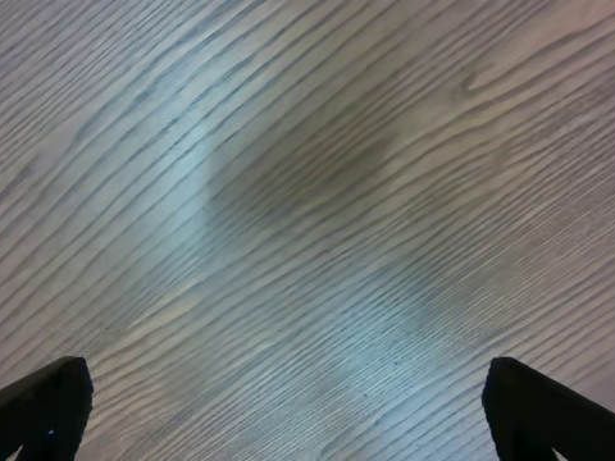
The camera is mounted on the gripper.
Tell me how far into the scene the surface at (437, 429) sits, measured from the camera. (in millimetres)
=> Approx. 327 mm
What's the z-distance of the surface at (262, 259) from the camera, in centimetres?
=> Approx. 27.6 cm
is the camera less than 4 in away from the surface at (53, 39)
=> Nope
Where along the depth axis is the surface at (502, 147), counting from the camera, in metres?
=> Approx. 0.277 m
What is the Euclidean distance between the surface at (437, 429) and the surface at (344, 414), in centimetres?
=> Approx. 7.6 cm
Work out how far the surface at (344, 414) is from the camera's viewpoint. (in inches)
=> Approx. 12.3 in
